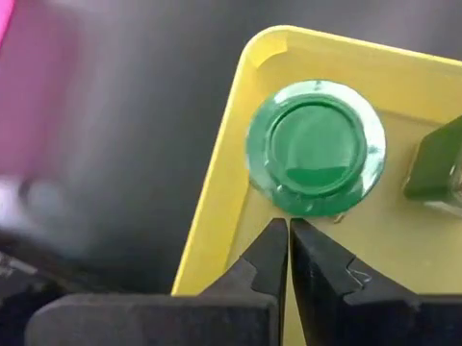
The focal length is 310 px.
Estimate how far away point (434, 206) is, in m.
0.17
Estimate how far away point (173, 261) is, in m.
0.22
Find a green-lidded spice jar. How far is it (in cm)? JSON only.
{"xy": [316, 138], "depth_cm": 9.3}
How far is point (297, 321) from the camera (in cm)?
20.2
